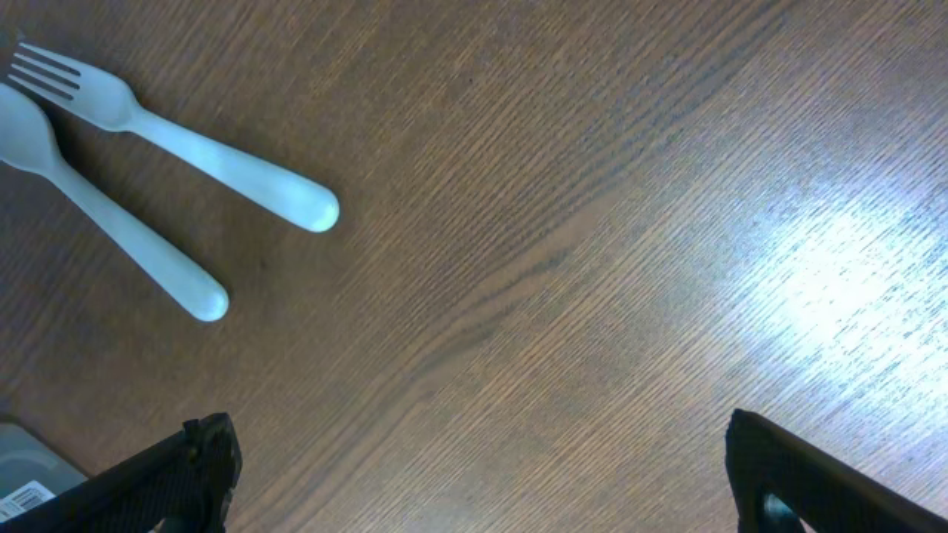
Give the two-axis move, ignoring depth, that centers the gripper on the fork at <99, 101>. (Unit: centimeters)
left: 17.5, up: 4.8
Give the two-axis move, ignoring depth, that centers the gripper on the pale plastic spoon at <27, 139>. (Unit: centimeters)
left: 21.2, up: 3.1
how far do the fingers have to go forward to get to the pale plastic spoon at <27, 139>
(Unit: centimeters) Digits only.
15.8
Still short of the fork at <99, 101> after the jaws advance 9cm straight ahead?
yes
